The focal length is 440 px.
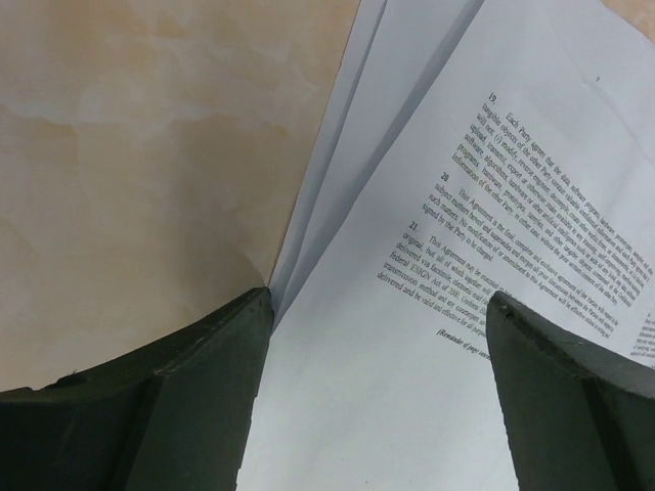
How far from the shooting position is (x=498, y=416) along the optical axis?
229mm

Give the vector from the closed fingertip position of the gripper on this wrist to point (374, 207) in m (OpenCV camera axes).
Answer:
(0.001, -0.033, 0.011)

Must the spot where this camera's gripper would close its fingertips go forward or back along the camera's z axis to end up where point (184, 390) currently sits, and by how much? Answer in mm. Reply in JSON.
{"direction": "back", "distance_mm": 59}

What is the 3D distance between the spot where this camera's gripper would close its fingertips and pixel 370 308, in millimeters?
26

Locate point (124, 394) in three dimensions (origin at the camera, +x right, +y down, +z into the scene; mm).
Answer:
(-30, 22, 70)

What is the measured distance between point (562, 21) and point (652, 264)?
0.520 ft

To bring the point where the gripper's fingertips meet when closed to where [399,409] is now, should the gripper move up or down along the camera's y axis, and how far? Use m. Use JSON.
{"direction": "down", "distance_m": 0.055}

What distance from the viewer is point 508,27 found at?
0.16 metres

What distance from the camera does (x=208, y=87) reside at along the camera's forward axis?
0.13 m

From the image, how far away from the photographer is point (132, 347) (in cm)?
14.5

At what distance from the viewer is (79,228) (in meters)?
0.13

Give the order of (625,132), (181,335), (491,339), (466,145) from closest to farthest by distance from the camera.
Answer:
(181,335), (491,339), (466,145), (625,132)

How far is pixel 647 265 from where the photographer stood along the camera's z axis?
0.778ft

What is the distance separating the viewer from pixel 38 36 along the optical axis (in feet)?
0.37

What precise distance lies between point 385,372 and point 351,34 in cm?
13.2

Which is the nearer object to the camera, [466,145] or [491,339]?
[491,339]

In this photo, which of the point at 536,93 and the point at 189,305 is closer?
the point at 189,305

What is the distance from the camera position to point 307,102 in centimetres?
13.9

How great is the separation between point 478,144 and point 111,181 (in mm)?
126

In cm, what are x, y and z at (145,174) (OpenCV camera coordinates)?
(-5.1, -2.0, 13.0)

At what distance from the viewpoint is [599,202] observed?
204 millimetres

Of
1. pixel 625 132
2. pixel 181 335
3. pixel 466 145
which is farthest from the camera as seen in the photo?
pixel 625 132

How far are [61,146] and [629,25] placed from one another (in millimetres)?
217

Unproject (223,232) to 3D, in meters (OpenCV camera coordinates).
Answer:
(-0.032, -0.004, 0.143)

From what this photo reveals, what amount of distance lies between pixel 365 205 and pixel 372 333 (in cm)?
5.4

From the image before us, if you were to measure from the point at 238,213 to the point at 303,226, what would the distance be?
0.02 metres
